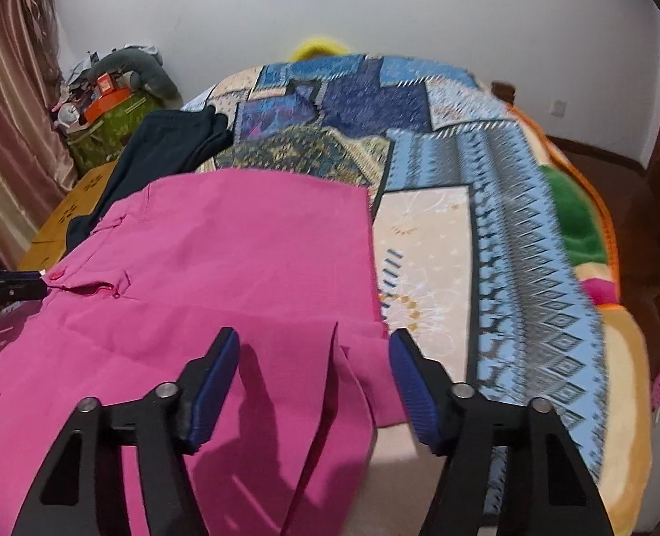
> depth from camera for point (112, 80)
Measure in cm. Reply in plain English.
The range from the camera to point (112, 80) is 93.3 cm.
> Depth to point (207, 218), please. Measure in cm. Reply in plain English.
Looking through the camera, point (207, 218) is about 23.2 cm away.
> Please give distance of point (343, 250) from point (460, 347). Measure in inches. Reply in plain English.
The real-world distance between point (343, 250) and point (460, 347) is approximately 4.7 in.
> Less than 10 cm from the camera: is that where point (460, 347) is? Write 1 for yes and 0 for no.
0
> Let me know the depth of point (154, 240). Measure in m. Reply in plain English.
From where the picture was taken, point (154, 240) is about 0.209 m away.
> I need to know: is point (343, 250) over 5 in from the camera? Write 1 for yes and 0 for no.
1
